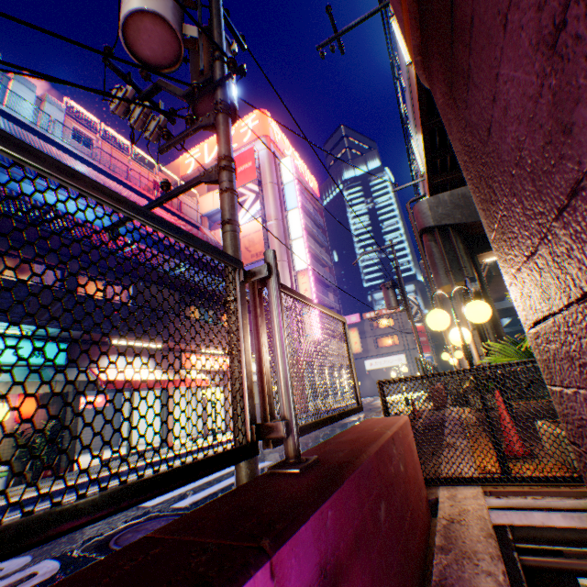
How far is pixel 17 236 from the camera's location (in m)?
9.38

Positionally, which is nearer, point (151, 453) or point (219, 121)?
point (219, 121)

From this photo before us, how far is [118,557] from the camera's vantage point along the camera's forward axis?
2.72 feet

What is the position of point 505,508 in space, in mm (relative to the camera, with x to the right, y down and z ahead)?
(2221, 2250, 3070)

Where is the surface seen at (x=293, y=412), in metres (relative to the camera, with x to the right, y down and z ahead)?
(0.00, 0.66, 1.64)

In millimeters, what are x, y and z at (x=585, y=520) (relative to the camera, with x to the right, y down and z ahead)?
(2685, 2086, 2697)

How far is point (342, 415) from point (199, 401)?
6.29 ft

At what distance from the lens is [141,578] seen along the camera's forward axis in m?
0.70

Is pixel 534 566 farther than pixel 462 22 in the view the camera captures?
Yes

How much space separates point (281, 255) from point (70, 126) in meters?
17.5

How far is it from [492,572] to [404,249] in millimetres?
80333

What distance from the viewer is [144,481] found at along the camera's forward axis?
3.35 ft

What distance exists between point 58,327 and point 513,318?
52000 millimetres

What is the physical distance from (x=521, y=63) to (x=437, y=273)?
13262 millimetres

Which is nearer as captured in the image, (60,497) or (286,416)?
(286,416)

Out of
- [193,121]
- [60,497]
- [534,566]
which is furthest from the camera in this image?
[60,497]

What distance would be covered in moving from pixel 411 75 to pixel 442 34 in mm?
8292

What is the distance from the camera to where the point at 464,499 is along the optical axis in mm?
2807

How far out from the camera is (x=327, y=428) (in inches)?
523

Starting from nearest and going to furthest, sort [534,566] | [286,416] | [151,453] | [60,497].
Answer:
[286,416], [534,566], [60,497], [151,453]

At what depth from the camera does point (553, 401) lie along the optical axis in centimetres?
215

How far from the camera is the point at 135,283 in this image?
1.23 metres

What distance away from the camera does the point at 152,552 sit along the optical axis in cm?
83
